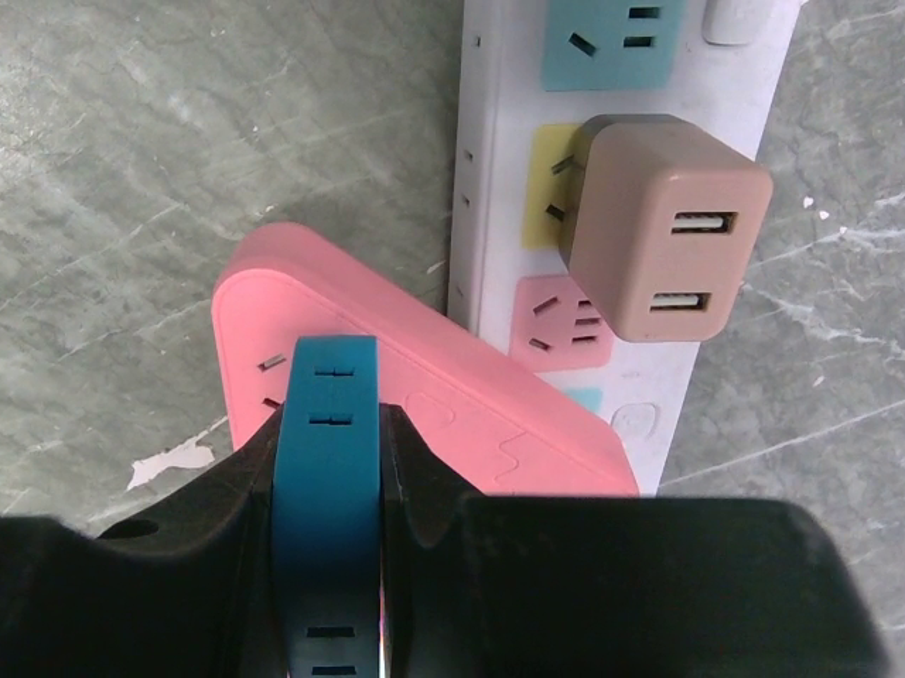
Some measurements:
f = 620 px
Reading the photo row by row from the top, which of the white power strip at pixel (717,95) or the plug at pixel (668,201) would you reach first?
the white power strip
Hit the plug at pixel (668,201) sideways toward the farthest side edge of the frame. Which way is that, left or right?
left
